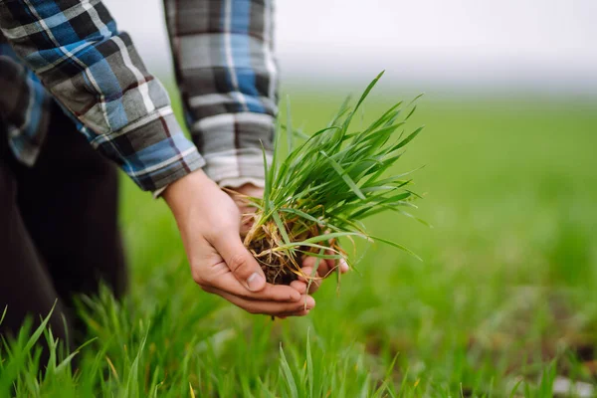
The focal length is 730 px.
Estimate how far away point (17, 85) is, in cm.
83.7
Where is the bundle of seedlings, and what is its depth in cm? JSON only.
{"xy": [329, 189], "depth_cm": 74.5}
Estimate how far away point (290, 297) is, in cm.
72.7
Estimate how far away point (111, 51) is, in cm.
72.9
